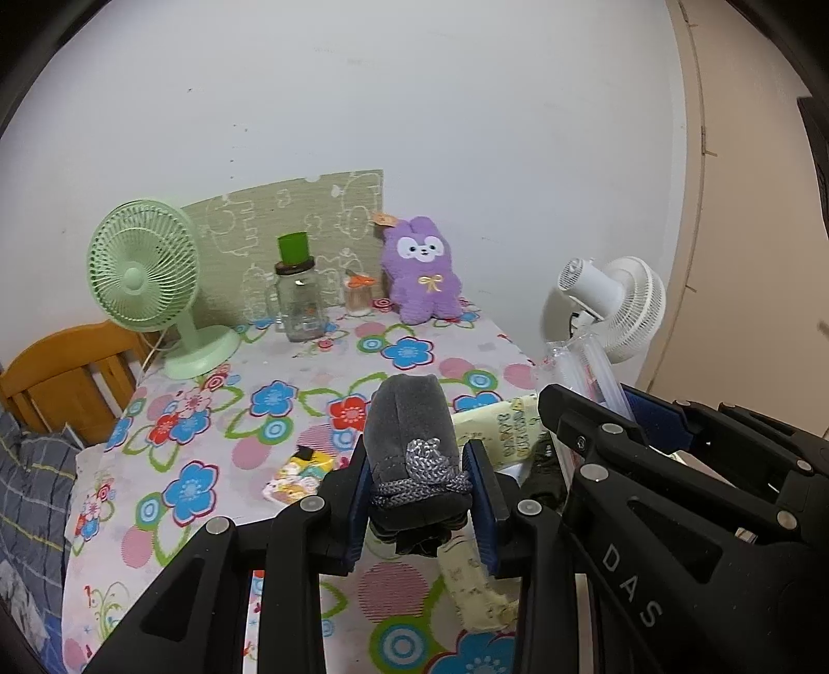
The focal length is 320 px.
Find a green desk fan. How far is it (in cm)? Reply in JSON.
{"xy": [148, 293], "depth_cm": 32.8}
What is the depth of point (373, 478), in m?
0.094
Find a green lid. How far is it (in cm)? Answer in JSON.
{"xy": [291, 244], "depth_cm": 46.0}
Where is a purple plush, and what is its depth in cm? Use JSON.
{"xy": [415, 261], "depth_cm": 55.9}
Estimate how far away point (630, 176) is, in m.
0.668
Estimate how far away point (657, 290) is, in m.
0.564
